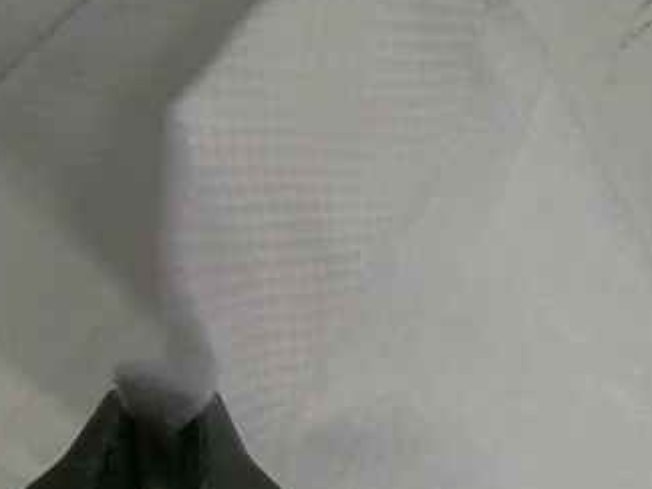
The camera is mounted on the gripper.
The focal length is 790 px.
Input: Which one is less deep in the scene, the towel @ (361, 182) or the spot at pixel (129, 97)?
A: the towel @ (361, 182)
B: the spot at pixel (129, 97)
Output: B
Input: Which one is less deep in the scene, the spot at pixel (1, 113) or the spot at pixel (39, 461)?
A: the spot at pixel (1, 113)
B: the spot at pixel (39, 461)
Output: A
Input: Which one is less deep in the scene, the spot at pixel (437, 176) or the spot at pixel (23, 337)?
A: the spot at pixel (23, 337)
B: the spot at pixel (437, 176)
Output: A
